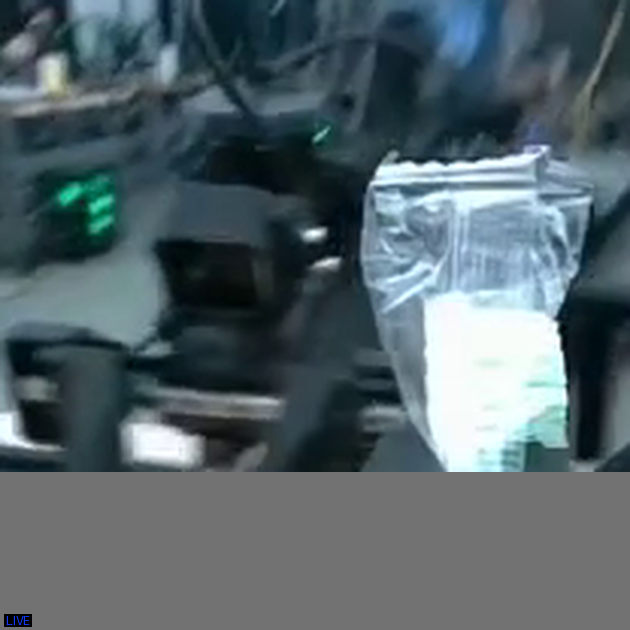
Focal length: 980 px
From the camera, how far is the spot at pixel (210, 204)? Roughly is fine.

41cm

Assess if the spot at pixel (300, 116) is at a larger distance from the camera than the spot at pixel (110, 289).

no

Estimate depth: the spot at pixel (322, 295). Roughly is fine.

43cm

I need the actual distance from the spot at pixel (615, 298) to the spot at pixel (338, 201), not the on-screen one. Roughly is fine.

81cm

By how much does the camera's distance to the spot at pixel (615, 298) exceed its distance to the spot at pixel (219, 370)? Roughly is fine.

79cm

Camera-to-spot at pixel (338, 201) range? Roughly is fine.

48cm

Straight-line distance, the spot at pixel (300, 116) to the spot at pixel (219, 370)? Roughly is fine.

12cm

